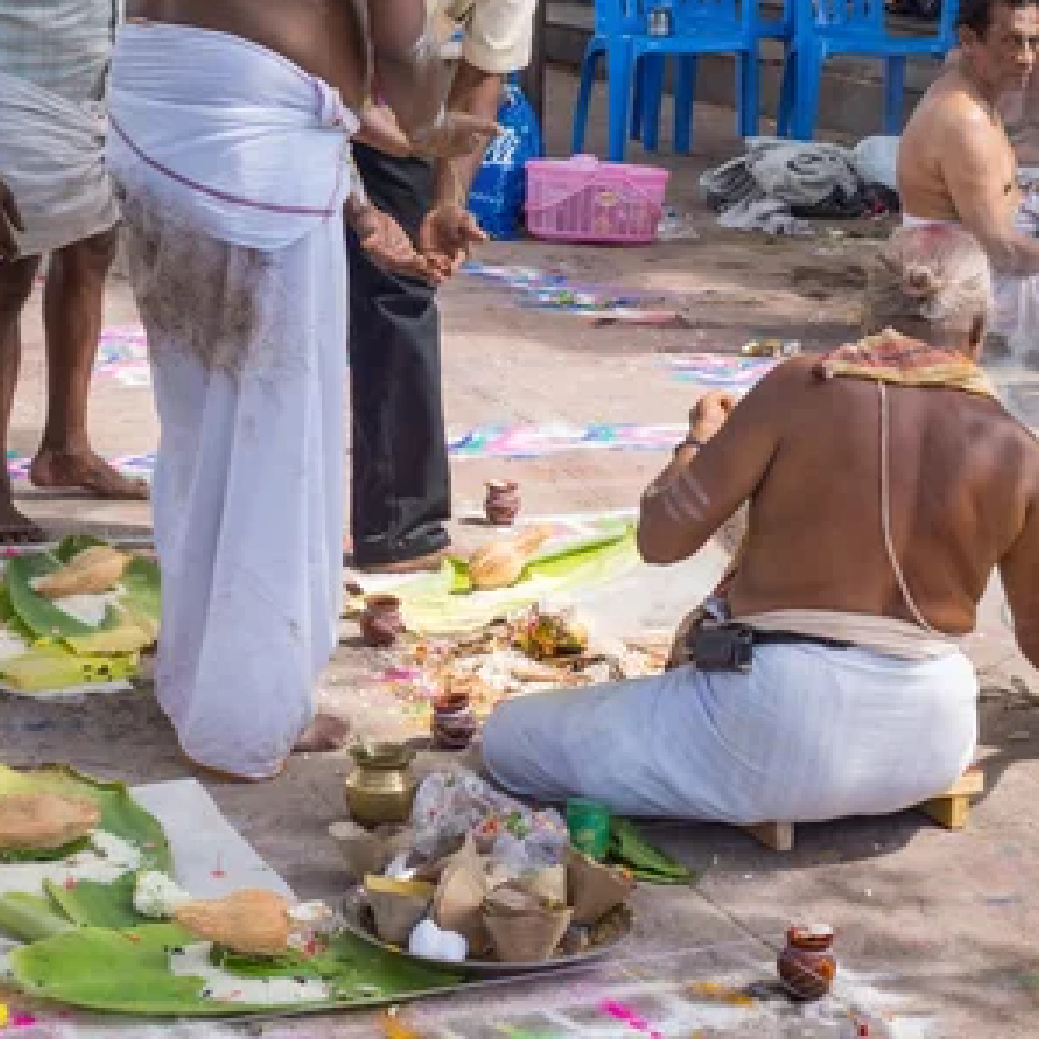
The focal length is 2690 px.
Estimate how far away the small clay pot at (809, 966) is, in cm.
406.2
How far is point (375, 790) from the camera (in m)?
4.578
